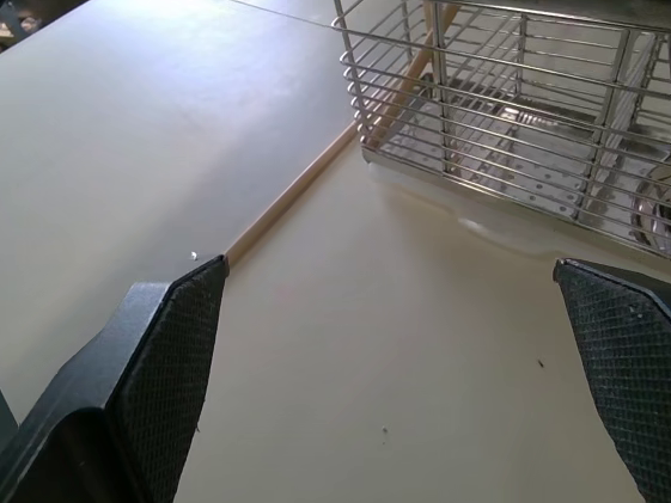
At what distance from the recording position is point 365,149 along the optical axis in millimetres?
327

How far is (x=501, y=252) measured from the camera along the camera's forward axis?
269 millimetres

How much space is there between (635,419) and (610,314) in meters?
0.018

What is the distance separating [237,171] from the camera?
36.6 centimetres

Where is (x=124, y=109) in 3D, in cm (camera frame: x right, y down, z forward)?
(-21.3, -14.4, 46.5)

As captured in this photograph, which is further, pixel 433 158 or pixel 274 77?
pixel 274 77

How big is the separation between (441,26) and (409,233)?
0.119 meters

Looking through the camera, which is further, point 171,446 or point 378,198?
point 378,198

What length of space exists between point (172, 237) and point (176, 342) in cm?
28.1

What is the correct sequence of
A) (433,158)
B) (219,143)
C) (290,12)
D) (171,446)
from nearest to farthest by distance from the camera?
(171,446) → (433,158) → (219,143) → (290,12)

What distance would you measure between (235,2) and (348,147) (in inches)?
13.17

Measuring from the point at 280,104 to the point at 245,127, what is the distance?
0.123 ft

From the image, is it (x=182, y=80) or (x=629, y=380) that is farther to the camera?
(x=182, y=80)

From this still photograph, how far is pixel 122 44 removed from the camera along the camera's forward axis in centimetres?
56.1

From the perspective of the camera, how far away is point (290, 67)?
44.6cm

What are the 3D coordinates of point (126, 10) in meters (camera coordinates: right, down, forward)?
(-0.287, -0.332, 0.625)

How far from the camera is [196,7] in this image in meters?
0.584

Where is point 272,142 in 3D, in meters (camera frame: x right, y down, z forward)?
(-0.051, -0.088, 0.379)

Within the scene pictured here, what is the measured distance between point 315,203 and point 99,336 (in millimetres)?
265

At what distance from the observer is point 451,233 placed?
287mm

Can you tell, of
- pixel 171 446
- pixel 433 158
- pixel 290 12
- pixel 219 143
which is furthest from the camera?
pixel 290 12

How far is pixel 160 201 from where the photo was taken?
0.366 metres

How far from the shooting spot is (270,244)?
31.2 centimetres
